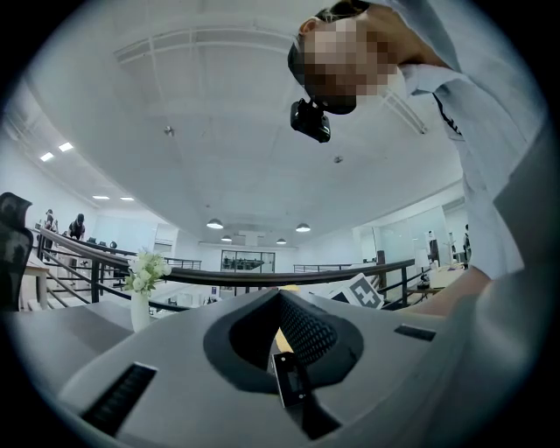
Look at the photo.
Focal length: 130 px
### Given the surface at (235, 227) and the surface at (164, 220), return the one closer to the camera.
a: the surface at (164, 220)
b: the surface at (235, 227)
a

### camera to the surface at (230, 176) distance pls
a: 1.5m
b: 3.3m
c: 2.3m
b

### Estimate the true distance between the surface at (164, 220) and the surface at (251, 199).
a: 4.3m
b: 2.7m
b

### So how far away from us is the surface at (251, 199) in this picture?
a: 7.1m
b: 4.4m
c: 1.7m
d: 2.7m
b

### Estimate the distance between the camera and the surface at (340, 219).
a: 7.8m
b: 3.8m
b

### Camera distance of the surface at (297, 156)?
a: 5.7m
b: 2.8m
c: 11.7m
b

### Estimate the camera's range to the surface at (226, 268).
a: 5.9m
b: 4.2m
a

